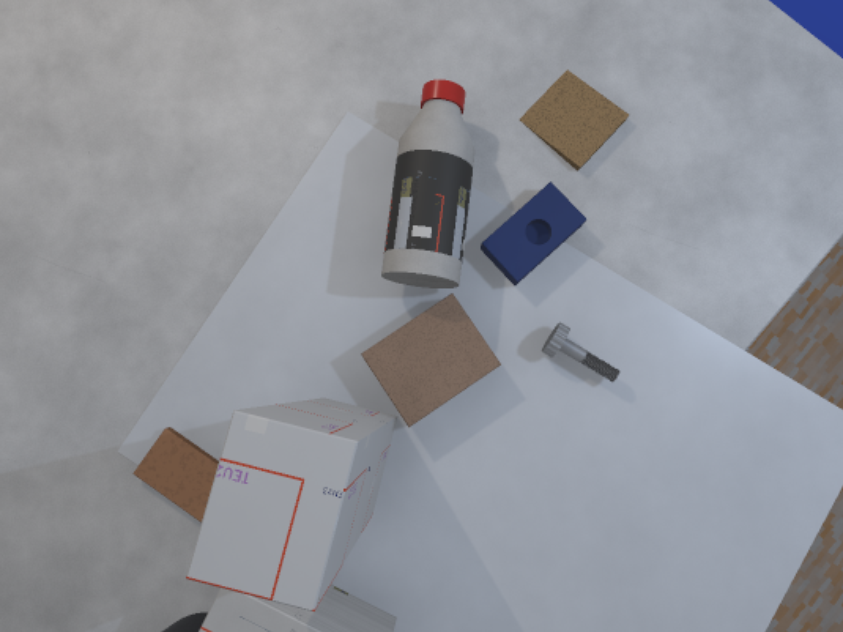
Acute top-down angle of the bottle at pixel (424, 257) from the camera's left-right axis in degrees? 83
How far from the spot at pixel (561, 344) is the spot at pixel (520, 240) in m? 0.077
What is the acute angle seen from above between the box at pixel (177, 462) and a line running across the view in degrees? 34
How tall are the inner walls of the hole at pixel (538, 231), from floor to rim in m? 0.010
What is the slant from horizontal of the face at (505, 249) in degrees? 1
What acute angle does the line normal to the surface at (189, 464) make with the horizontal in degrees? 90
